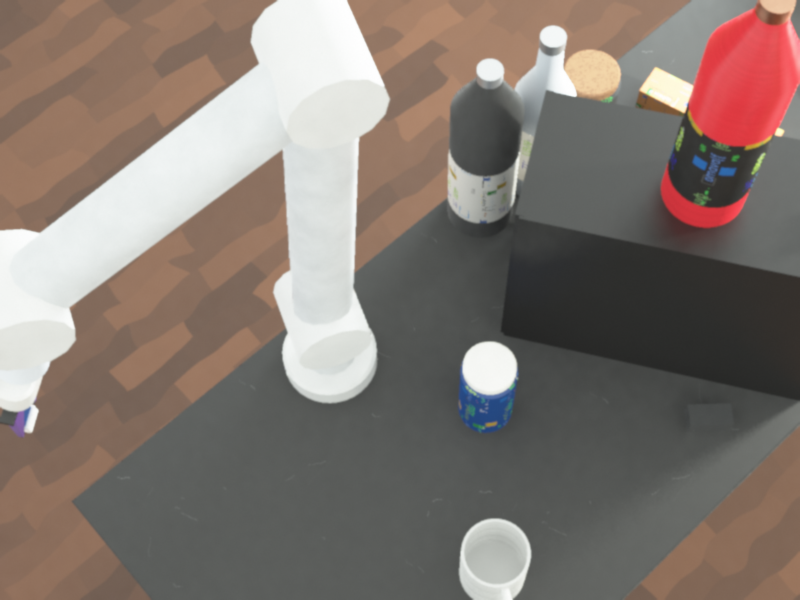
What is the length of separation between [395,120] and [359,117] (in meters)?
1.50

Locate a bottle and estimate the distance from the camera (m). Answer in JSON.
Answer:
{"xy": [732, 114], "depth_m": 1.094}

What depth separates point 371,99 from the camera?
0.99 metres

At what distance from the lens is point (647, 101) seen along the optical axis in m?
1.68

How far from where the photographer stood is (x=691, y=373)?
1516mm

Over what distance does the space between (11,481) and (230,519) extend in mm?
876

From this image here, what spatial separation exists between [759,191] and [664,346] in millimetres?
254

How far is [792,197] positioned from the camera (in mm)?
1287

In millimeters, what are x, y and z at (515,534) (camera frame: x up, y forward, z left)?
(-265, 1368, -130)

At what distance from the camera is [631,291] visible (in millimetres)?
1365

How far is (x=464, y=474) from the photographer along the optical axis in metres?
1.48

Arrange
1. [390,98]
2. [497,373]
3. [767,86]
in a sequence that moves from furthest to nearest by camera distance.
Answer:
1. [390,98]
2. [497,373]
3. [767,86]

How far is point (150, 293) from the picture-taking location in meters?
2.34

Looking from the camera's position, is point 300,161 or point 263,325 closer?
point 300,161

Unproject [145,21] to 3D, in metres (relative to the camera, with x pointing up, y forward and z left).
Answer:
(0.604, 2.626, 0.552)

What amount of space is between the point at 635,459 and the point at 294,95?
0.73 m

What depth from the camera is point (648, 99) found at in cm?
167.3
